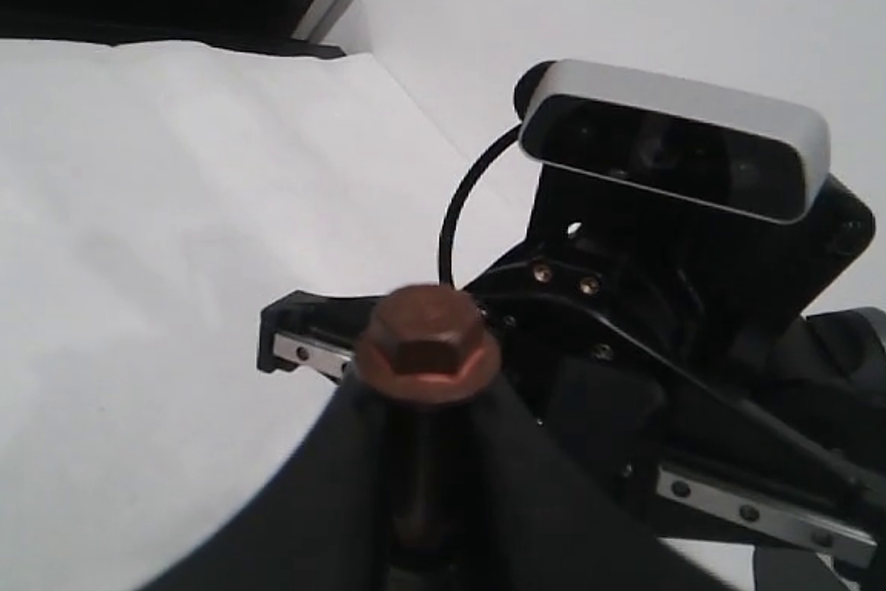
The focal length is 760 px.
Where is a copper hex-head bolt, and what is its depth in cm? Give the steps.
Pixel: (426, 349)
Edge pixels: (357, 345), (498, 345)
Span in pixels = 498 - 357 = 141 px
True span: about 1.9 cm
Depth = focal length * true span / span in pixels = 760 * 1.9 / 141 = 10.2 cm
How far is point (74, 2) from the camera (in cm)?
54.7
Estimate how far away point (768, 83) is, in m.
0.675
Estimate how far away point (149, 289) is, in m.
0.388
